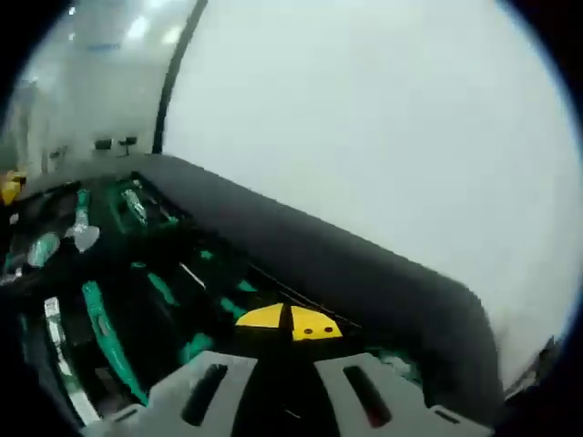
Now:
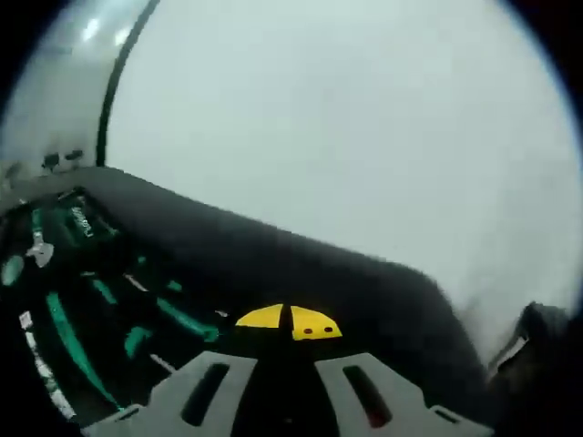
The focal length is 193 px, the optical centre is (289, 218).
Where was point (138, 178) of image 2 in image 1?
[197, 167]
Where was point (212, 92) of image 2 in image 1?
[282, 85]
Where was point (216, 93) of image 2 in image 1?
[287, 86]
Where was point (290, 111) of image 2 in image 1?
[367, 111]
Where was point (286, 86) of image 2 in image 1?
[363, 84]
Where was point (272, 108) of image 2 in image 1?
[349, 107]
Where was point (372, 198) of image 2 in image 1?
[444, 212]
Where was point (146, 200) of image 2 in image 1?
[208, 189]
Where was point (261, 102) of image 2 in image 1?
[337, 99]
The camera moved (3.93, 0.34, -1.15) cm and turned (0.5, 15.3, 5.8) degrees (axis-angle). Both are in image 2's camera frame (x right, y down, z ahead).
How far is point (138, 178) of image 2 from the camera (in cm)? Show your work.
In image 1: (197, 167)
Lens distortion: too large to triangulate
Depth ~ 46.6 cm
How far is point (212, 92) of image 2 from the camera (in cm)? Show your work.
In image 1: (282, 85)
Lens distortion: too large to triangulate
Depth ~ 35.0 cm
